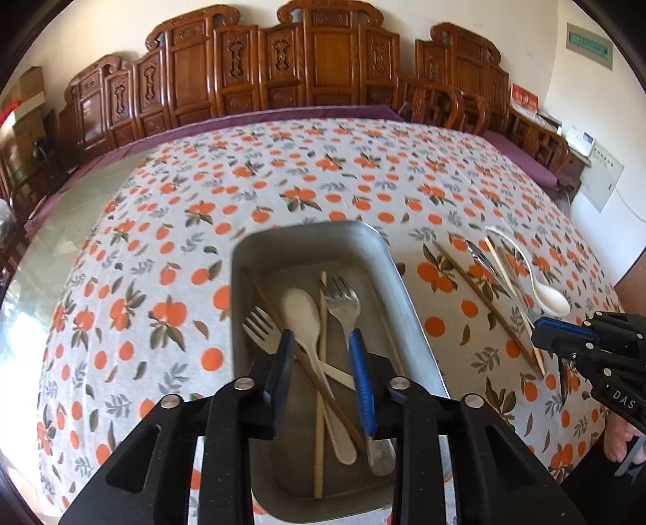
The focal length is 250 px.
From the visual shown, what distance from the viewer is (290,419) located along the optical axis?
0.159m

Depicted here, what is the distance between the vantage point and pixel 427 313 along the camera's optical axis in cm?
21.7

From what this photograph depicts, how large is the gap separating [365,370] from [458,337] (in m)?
0.161

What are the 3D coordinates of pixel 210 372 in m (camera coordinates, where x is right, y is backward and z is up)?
(-0.092, -0.178, -0.080)

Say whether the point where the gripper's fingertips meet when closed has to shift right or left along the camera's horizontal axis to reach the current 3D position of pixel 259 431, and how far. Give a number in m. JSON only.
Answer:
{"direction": "left", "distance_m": 0.019}

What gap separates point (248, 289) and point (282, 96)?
1.171 metres

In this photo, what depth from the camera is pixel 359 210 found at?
12.10 inches

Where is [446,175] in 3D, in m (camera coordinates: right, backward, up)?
(0.227, -0.389, 0.183)

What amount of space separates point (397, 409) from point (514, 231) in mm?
383

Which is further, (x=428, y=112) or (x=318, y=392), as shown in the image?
(x=428, y=112)

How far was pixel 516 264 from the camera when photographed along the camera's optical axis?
0.260 m

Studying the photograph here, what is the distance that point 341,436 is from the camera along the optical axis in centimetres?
15.1

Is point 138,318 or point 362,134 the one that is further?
point 362,134

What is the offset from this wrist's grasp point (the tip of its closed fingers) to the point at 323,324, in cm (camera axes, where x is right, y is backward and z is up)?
(0.1, -7.5, -0.7)

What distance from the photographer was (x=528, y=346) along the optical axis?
0.189 meters

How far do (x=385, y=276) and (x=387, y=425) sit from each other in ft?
0.481

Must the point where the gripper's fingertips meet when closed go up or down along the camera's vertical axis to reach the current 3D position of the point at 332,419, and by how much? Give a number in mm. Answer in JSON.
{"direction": "down", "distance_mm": 71}

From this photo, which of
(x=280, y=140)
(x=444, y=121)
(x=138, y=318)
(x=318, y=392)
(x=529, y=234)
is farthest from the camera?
(x=444, y=121)

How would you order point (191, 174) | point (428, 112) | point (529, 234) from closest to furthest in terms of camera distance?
1. point (529, 234)
2. point (191, 174)
3. point (428, 112)

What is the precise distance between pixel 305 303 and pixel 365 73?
126.7 centimetres

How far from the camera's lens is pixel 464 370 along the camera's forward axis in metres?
0.181

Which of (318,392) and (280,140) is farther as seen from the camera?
(280,140)

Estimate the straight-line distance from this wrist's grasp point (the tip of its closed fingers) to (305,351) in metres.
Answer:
0.057

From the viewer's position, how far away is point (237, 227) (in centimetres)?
28.4

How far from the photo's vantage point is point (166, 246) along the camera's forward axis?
265mm

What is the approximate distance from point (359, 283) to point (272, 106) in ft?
3.800

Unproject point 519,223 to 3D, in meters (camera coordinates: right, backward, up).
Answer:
(0.334, -0.318, 0.088)
